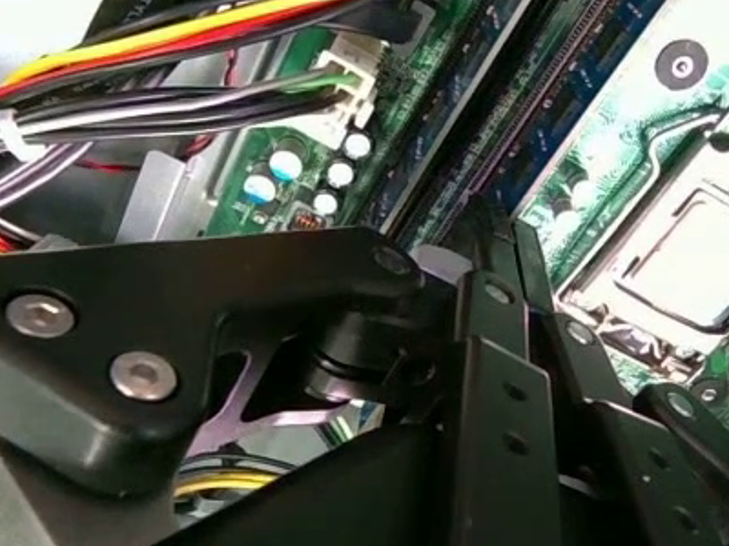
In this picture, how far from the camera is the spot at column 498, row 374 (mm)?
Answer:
93
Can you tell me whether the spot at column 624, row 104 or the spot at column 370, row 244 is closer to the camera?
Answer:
spot at column 370, row 244
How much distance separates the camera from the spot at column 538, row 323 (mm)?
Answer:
125
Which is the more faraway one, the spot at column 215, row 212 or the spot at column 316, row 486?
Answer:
spot at column 215, row 212
